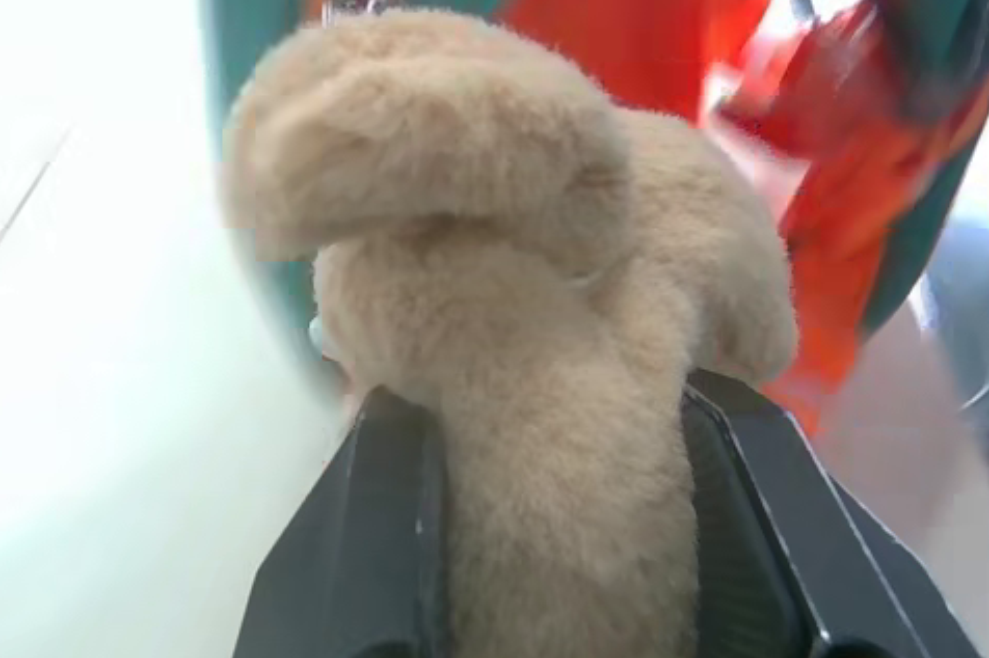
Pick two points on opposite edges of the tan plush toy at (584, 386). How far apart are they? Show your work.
Real span ≈ 6.2 cm
Edge pixels: (397, 11), (693, 604)
Span in the image = √((693 - 397)² + (604 - 11)²) = 663 px
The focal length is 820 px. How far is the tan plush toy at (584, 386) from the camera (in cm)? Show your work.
Depth = focal length × real span / span in the image = 820 × 6.2 / 663 = 7.7 cm
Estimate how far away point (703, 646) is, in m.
0.07
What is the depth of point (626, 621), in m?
0.07
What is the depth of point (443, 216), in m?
0.08
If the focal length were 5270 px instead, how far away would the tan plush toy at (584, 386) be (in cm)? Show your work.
Depth = focal length × real span / span in the image = 5270 × 6.2 / 663 = 49.3 cm
